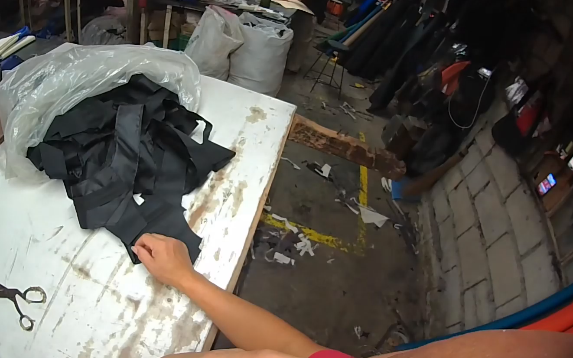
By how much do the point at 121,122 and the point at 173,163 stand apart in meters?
0.158

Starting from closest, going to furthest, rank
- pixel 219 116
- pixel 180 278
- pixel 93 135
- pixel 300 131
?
1. pixel 180 278
2. pixel 93 135
3. pixel 219 116
4. pixel 300 131

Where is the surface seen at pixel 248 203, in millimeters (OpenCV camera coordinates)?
(-91, 58, 629)

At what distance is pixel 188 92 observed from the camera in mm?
671

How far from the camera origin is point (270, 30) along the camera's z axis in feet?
5.192

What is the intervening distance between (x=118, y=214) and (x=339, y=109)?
254.0 centimetres

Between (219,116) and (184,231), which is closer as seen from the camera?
(184,231)

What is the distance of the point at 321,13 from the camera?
2.440 m

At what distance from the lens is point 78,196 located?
1.335 feet

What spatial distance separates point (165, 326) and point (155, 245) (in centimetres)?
15.3

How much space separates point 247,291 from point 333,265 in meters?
0.524

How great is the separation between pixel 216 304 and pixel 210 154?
1.179ft

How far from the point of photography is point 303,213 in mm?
1699

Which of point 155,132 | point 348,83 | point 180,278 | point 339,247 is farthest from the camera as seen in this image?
point 348,83

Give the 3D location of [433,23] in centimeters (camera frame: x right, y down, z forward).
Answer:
(163.4, -159.0, 216.7)

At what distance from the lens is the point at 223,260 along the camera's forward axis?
0.522 m

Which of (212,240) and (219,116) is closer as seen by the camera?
(212,240)

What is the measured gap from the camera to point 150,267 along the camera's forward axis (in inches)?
16.10

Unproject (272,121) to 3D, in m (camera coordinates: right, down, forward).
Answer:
(-0.045, -0.188, 0.858)

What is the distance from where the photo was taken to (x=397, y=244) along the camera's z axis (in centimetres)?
177.0

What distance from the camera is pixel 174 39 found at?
187.5 centimetres

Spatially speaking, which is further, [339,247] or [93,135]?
[339,247]

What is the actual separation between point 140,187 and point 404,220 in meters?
1.884
